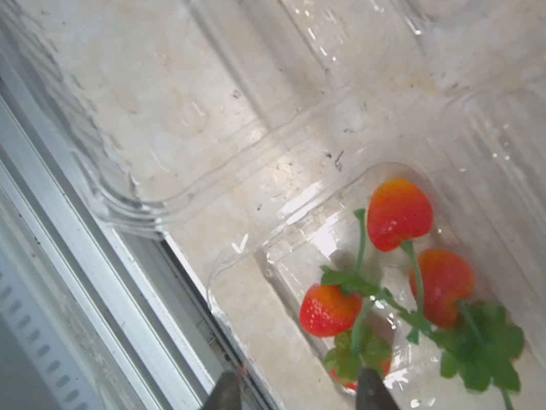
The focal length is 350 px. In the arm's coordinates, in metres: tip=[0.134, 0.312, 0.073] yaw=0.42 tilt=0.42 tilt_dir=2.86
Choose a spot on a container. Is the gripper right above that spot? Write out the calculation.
Container: at (236, 260)
Going straight down, the gripper lands at: (343, 284)
Gap right in the picture ≈ -0.056 m
Gap up in the picture ≈ -0.003 m
Picture right, in the arm's axes = (cos(yaw), sin(yaw)) = (cos(0.42), sin(0.42)) = (0.913, 0.408)
Picture up, in the arm's axes = (-sin(yaw), cos(yaw)) = (-0.408, 0.913)
Move = gap right · picture right + gap up · picture up = -0.056 · (0.913, 0.408) + (-0.003) · (-0.408, 0.913) = (-0.050, -0.026) m
New position = tip + move = (0.134, 0.312) + (-0.050, -0.026) = (0.084, 0.286) m
Length of the move = √((-0.050)² + (-0.026)²) = 0.056 m
Lined up (within 0.02 m)? 0.056 ≥ 0.02, so no
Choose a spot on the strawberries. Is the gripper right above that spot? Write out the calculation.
Strawberries: at (400, 214)
Going straight down, the gripper lands at: (343, 284)
Gap right in the picture ≈ 0.021 m
Gap up in the picture ≈ 0.031 m
Picture right, in the arm's axes = (cos(yaw), sin(yaw)) = (cos(0.42), sin(0.42)) = (0.913, 0.408)
Picture up, in the arm's axes = (-sin(yaw), cos(yaw)) = (-0.408, 0.913)
Move = gap right · picture right + gap up · picture up = 0.021 · (0.913, 0.408) + 0.031 · (-0.408, 0.913) = (0.007, 0.037) m
New position = tip + move = (0.134, 0.312) + (0.007, 0.037) = (0.141, 0.349) m
Length of the move = √(0.007² + 0.037²) = 0.038 m
Lined up (within 0.02 m)? 0.038 ≥ 0.02, so no
